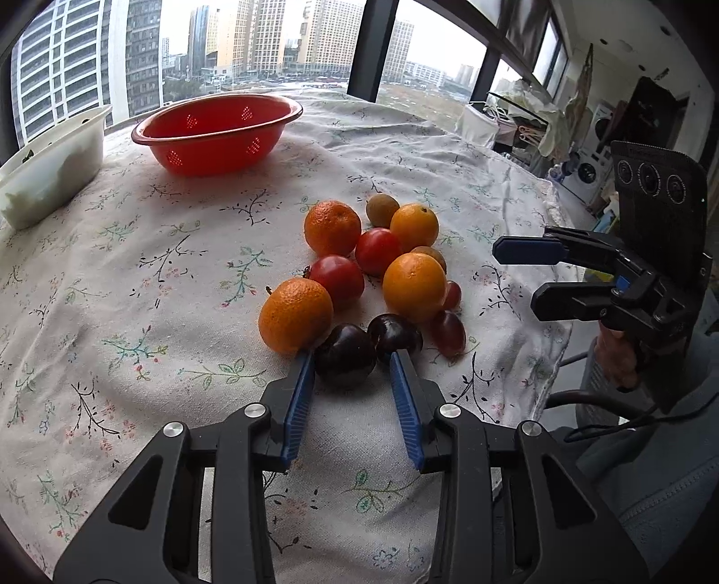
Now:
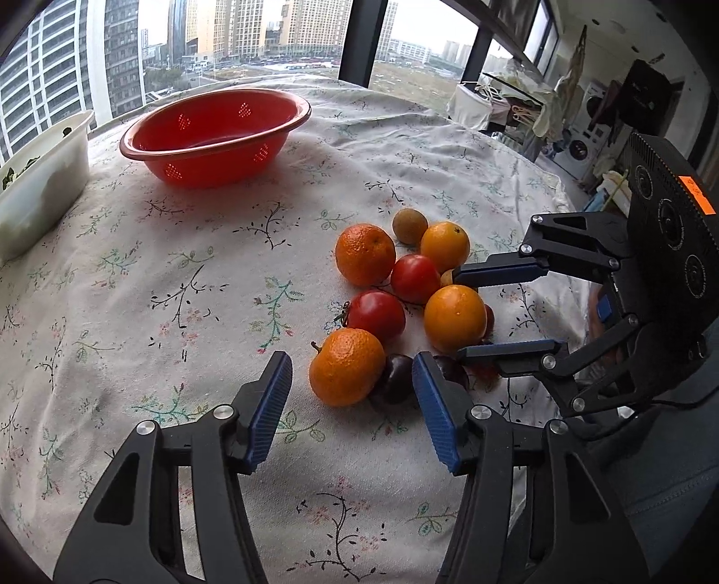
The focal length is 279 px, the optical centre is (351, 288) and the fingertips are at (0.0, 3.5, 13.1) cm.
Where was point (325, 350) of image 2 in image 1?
[274, 292]
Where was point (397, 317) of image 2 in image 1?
[355, 281]
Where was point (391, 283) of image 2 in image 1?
[356, 256]
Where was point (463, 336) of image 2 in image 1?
[418, 297]
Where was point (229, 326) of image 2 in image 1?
[201, 283]
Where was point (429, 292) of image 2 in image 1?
[389, 261]
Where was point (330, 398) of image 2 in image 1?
[271, 338]
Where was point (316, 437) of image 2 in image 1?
[258, 383]
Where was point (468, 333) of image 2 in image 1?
[424, 295]
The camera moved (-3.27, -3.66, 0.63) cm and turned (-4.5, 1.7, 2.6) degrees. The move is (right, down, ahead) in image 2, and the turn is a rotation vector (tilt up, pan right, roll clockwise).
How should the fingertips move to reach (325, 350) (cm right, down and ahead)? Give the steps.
Same point in image 1: (274, 292)
Lens distortion: small
Without the rotation = (274, 292) rotated by (4.5, -1.7, -2.6) degrees = (265, 274)
Disparity in y = 274 - 350 = -76 px
Pixels from centre = 274 - 288 = -14 px
Depth = (focal length * move down - pixels from centre * move ahead) / disparity = (279 * (-3.66) - (-14) * 0.63) / (-76) = (-1021.14 - (-8.82)) / (-76) = -1012.32 / (-76) = 13.3 cm
Right of the camera = (x - centre x) * depth / focal length = (325 - 351) * 13.3 / 279 = -1.2 cm
Down from the camera = (y - centre y) * depth / focal length = (350 - 288) * 13.3 / 279 = 3.0 cm
Offset = (right, down, depth) - fingertips = (-1.2, 3.0, 13.3) - (0.0, 3.5, 13.1) = (-1.2, -0.5, 0.2) cm
If I closed now, would that point be between the fingertips? yes
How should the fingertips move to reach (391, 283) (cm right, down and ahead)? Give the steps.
Same point in image 1: (356, 256)
Lens distortion: small
Without the rotation = (356, 256) rotated by (4.5, -1.7, -2.6) degrees = (346, 234)
Disparity in y = 234 - 283 = -49 px
Pixels from centre = 234 - 288 = -54 px
Depth = (focal length * move down - pixels from centre * move ahead) / disparity = (279 * (-3.66) - (-54) * 0.63) / (-49) = (-1021.14 - (-34.02)) / (-49) = -987.12 / (-49) = 20.1 cm
Right of the camera = (x - centre x) * depth / focal length = (391 - 351) * 20.1 / 279 = 2.9 cm
Down from the camera = (y - centre y) * depth / focal length = (283 - 288) * 20.1 / 279 = -0.4 cm
Offset = (right, down, depth) - fingertips = (2.9, -0.4, 20.1) - (0.0, 3.5, 13.1) = (2.9, -3.9, 7.0) cm
If I closed now, would that point be between the fingertips? no
